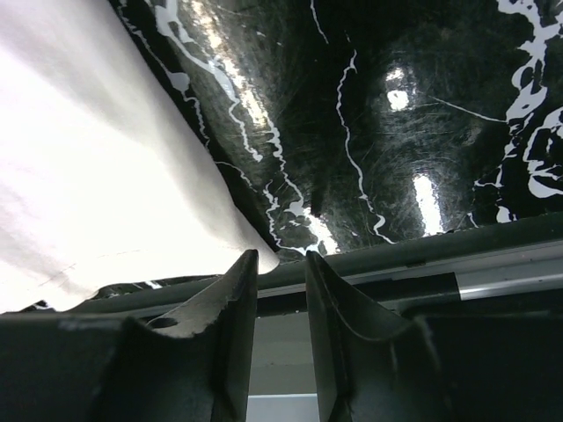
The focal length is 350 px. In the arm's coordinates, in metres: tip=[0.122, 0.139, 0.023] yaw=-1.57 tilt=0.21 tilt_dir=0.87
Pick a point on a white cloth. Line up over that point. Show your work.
White cloth: pixel (114, 195)
Spot straight below the gripper: (287, 230)
Gap right in the image ≈ -0.076 m
Gap up in the image ≈ 0.019 m
Image right, in the arm's axes = (cos(yaw), sin(yaw)) = (cos(-1.57), sin(-1.57)) = (0.001, -1.000)
Image up, in the arm's axes = (-sin(yaw), cos(yaw)) = (1.000, 0.001)
Move = gap right · image right + gap up · image up = -0.076 · (0.001, -1.000) + 0.019 · (1.000, 0.001) = (0.019, 0.076) m
Target = tip + move = (0.122, 0.139) + (0.019, 0.076) = (0.141, 0.215) m
Distance to move = √(0.019² + 0.076²) = 0.078 m
Already lined up (within 0.02 m)? 0.078 ≥ 0.02, so no
